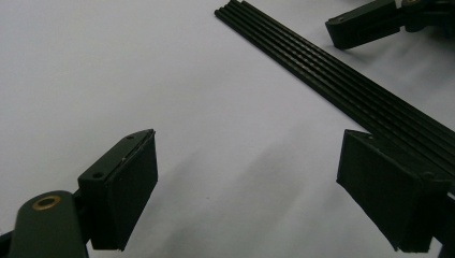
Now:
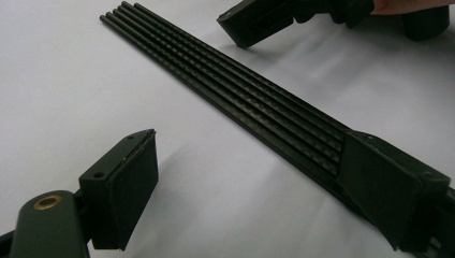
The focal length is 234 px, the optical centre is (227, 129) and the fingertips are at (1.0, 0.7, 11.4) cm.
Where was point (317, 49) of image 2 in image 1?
[405, 55]
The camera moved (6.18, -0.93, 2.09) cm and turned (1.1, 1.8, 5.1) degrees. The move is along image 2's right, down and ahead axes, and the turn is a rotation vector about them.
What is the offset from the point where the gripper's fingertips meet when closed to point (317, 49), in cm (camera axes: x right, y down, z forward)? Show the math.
Same point in image 1: (405, 55)
Lens distortion: small
Without the rotation = (405, 55) rotated by (-1.1, -1.8, -5.1) degrees = (386, 47)
Parallax in x = 386 − 317 = 69 px
Pixels from centre = 386 − 227 = 159 px
Depth = (focal length × move right − pixels from centre × move ahead) ÷ parallax = (234 × 6.18 − 159 × 2.09) ÷ 69 = (1446.12 − 332.31) ÷ 69 = 1113.81 ÷ 69 = 16.1 cm
Right of the camera = (x − centre x) × depth ÷ focal length = (317 − 227) × 16.1 ÷ 234 = 6.2 cm
Down from the camera = (y − centre y) × depth ÷ focal length = (49 − 129) × 16.1 ÷ 234 = -5.5 cm
From the fingertips = (right, down, depth) − fingertips = (6.2, -5.5, 16.1) − (1.0, 0.7, 11.4) = (5.2, -6.2, 4.7) cm
Is that point where the fingertips would close? no
